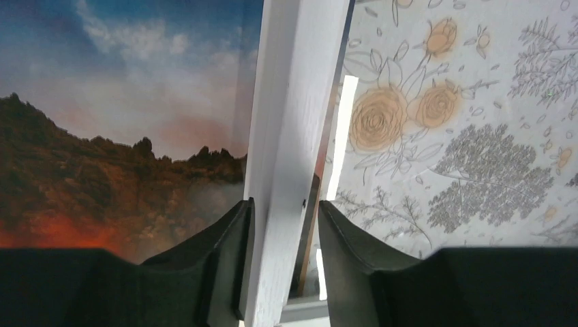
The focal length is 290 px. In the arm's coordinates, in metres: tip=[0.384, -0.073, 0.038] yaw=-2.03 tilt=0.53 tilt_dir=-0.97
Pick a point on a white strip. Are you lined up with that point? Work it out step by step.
White strip: at (350, 82)
Where the gripper would land: (286, 203)
Offset right in the image: about 0.042 m
Offset up in the image: about 0.055 m
Image right, in the arm's axes = (cos(yaw), sin(yaw)) = (cos(-2.03), sin(-2.03)) = (-0.443, -0.896)
Image up, in the arm's axes = (-sin(yaw), cos(yaw)) = (0.896, -0.443)
Move = offset right * image right + offset up * image up = 0.042 * (-0.443, -0.896) + 0.055 * (0.896, -0.443) = (0.031, -0.062) m
New position = tip + move = (0.384, -0.073) + (0.031, -0.062) = (0.415, -0.135) m
Distance to move = sqrt(0.031^2 + (-0.062)^2) = 0.069 m
Lined up (within 0.02 m)? 0.069 >= 0.02, so no
